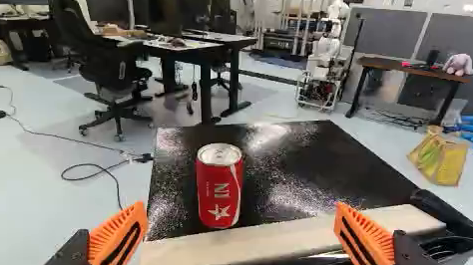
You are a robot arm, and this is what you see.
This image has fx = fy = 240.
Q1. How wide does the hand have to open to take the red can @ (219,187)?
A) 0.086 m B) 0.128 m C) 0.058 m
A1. C)

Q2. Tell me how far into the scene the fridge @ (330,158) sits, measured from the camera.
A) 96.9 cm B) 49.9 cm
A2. B)

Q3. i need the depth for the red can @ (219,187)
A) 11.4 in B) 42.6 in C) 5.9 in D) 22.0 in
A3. A)

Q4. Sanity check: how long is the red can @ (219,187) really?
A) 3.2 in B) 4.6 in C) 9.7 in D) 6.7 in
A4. B)

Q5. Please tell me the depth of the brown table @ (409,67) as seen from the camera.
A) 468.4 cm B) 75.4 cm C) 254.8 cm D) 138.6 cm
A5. C)

